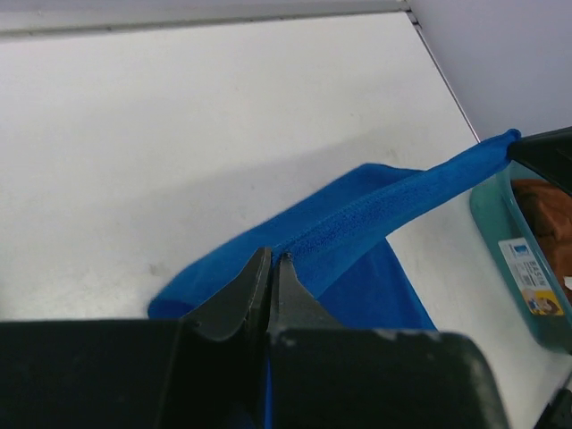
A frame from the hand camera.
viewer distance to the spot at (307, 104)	49 centimeters
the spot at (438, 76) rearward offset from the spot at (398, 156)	12 centimeters
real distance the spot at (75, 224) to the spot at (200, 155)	14 centimeters
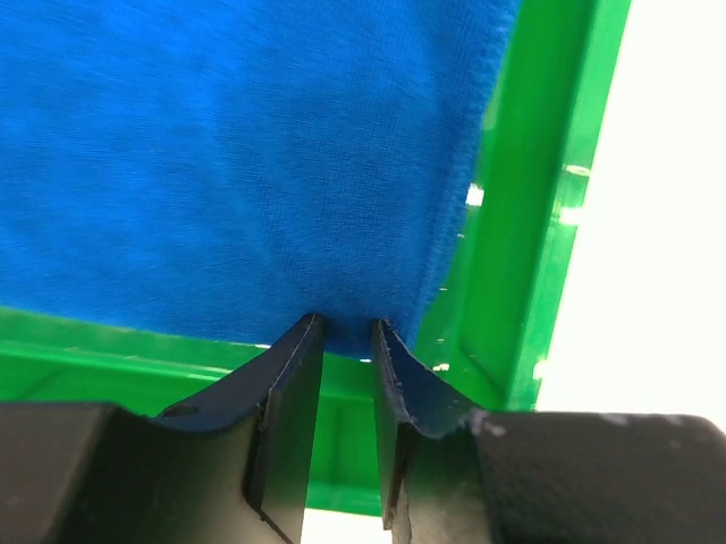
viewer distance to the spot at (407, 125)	14 centimeters
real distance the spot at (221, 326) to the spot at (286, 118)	7 centimeters
